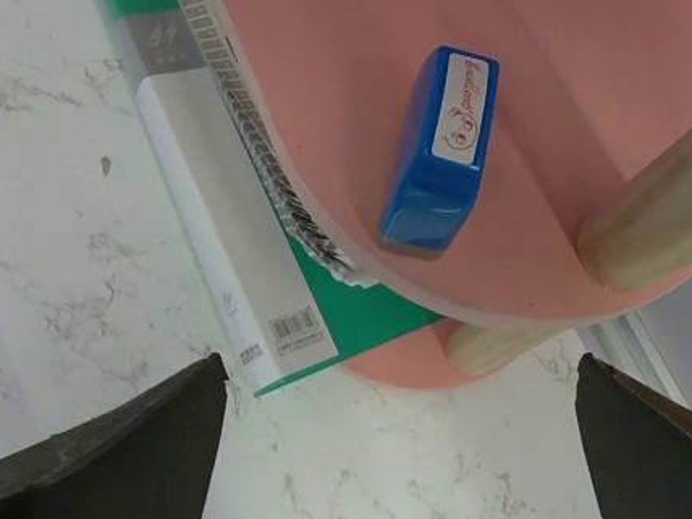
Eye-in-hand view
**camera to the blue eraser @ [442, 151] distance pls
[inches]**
5.8 in.

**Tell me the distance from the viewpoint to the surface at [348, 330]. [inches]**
13.6 in.

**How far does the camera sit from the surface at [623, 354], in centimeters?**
40.9 cm.

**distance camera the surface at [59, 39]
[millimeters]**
425 mm.

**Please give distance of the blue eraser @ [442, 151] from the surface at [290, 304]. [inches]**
8.2 in.

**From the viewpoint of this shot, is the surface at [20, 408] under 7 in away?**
No.

